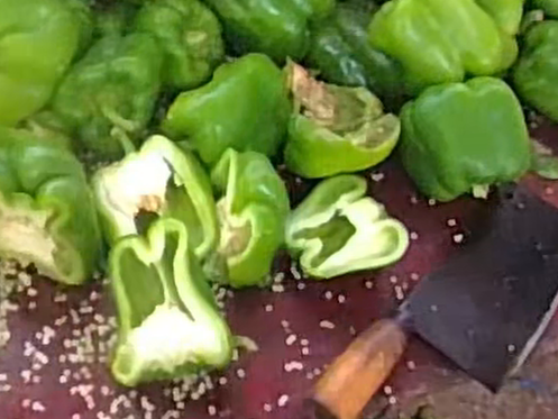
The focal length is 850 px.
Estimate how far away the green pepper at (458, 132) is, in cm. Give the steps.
Edges: (398, 150), (533, 149)
Real size ≈ 10.6 cm
Size in the image = √((533 − 398)² + (150 − 149)²) = 135 px
Depth = focal length × real size / size in the image = 850 × 10.6 / 135 = 66.7 cm
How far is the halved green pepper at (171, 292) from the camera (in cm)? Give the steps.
Edges: (168, 217), (168, 381)
Real size ≈ 11.1 cm
Size in the image = 381 − 217 = 164 px
Depth = focal length × real size / size in the image = 850 × 11.1 / 164 = 57.5 cm
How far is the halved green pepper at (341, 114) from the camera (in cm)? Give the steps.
Edges: (288, 122), (400, 122)
Real size ≈ 9.0 cm
Size in the image = 400 − 288 = 112 px
Depth = focal length × real size / size in the image = 850 × 9.0 / 112 = 68.3 cm
